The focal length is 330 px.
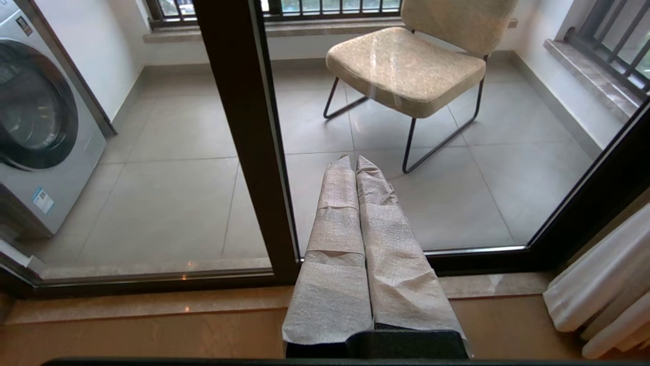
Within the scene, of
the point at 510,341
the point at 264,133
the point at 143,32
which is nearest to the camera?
the point at 264,133

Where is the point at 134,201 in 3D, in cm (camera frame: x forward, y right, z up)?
(144.6, -85.0, -2.6)

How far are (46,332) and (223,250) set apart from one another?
0.613m

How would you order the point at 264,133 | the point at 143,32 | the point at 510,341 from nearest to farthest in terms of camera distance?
the point at 264,133 < the point at 510,341 < the point at 143,32

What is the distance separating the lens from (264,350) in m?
1.056

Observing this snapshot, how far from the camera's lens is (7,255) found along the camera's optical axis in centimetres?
109.5

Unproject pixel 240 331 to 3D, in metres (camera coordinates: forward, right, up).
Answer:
(1.097, -0.290, -0.446)

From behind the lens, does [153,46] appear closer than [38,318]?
No

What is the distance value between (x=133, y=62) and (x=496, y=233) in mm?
2049

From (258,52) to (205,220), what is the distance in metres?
0.961

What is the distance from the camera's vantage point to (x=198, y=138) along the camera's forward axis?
1.676m

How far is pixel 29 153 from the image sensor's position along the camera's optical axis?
1.171 m

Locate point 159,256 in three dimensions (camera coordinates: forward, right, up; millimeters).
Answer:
(1283, -657, -235)

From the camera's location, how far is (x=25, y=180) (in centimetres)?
117.4

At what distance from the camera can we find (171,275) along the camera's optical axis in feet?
3.844

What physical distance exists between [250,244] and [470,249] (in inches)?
32.01

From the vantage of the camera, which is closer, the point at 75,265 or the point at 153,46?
the point at 75,265

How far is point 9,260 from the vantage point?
3.618 feet

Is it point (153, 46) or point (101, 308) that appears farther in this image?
point (153, 46)

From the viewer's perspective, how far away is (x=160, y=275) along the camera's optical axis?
117.7cm

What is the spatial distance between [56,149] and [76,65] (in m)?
0.406

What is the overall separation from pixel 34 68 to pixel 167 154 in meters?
0.576

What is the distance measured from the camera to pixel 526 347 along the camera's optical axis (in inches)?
41.31
